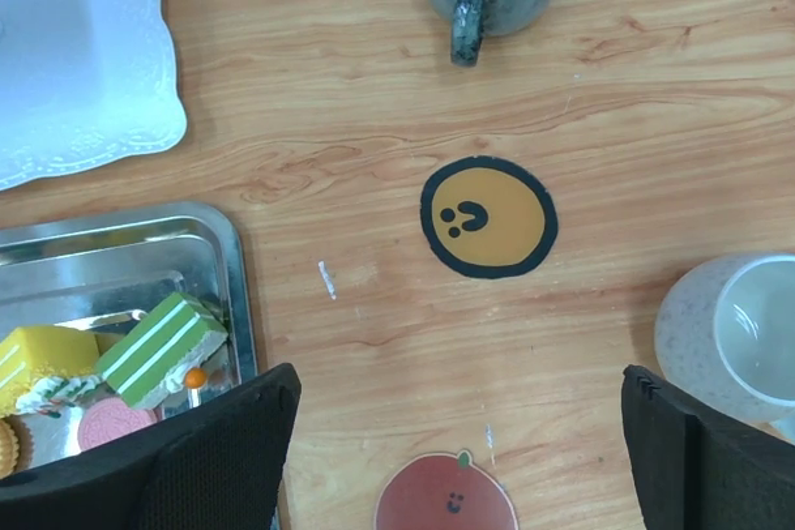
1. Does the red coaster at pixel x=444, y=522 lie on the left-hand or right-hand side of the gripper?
left
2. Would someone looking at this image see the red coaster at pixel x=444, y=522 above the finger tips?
no
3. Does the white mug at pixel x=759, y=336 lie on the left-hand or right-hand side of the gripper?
right
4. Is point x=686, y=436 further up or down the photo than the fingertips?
down
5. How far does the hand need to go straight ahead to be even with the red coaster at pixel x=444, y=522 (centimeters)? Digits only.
4.1
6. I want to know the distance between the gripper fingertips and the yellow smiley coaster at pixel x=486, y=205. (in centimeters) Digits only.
23.9
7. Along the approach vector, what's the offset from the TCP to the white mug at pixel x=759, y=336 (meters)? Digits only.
0.134
